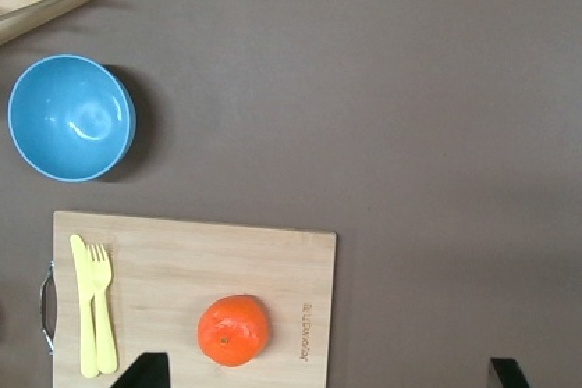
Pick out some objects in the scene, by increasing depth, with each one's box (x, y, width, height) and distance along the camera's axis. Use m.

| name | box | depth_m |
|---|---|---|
| orange tangerine | [198, 295, 72, 72] | 0.575 |
| blue bowl | [8, 54, 127, 128] | 0.607 |
| yellow fork | [86, 243, 32, 131] | 0.626 |
| yellow knife | [70, 234, 29, 144] | 0.635 |

